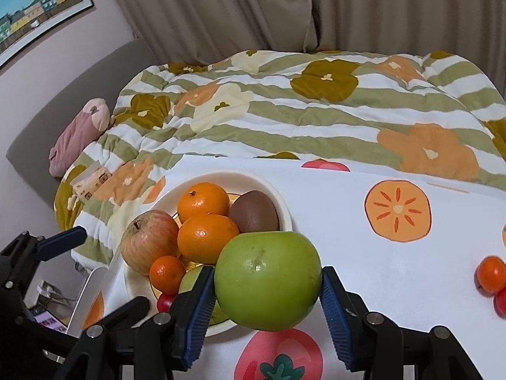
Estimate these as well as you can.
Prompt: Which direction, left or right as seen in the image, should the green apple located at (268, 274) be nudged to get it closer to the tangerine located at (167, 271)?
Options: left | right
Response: left

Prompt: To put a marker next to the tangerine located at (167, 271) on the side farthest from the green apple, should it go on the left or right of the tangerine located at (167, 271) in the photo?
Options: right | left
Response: left

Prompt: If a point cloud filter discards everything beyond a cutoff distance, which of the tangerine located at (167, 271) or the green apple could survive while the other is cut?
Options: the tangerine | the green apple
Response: the green apple

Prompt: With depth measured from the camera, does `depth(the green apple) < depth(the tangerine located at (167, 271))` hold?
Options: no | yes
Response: yes

